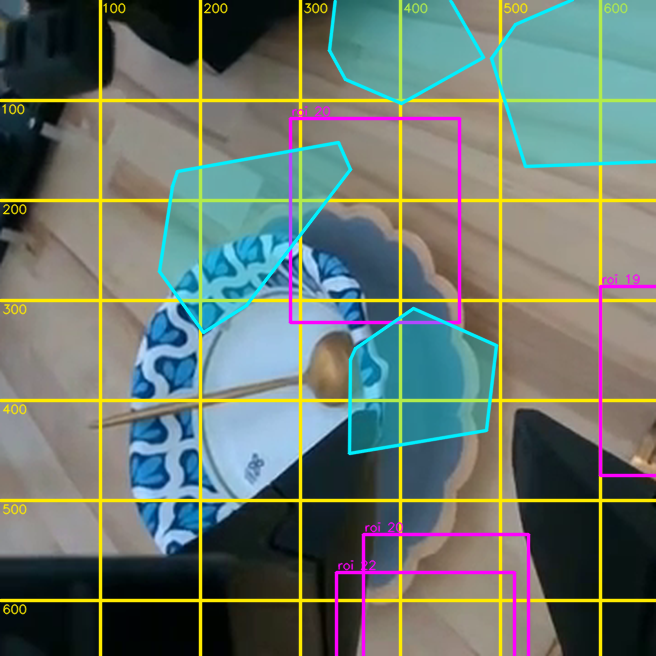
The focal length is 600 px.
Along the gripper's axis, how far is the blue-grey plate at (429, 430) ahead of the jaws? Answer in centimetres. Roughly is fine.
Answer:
15 cm
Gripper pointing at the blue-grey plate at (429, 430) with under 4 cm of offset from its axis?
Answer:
no
